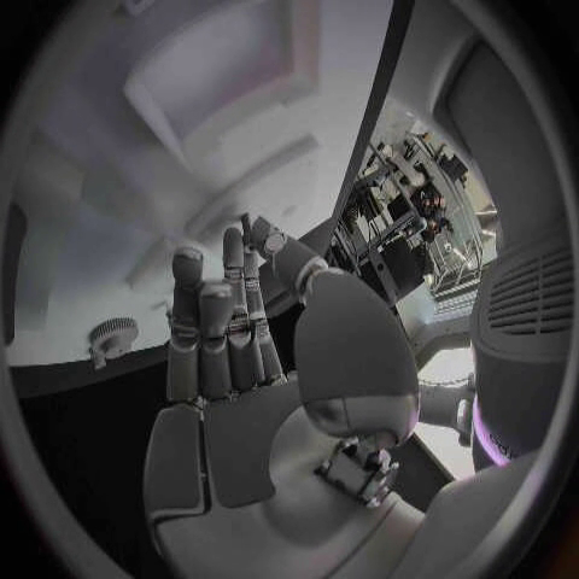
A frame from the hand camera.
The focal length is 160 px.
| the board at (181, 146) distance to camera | 0.06 m |
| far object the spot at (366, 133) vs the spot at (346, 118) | the spot at (366, 133) |
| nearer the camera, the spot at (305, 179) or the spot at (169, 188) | the spot at (169, 188) |
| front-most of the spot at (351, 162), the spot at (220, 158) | the spot at (220, 158) |
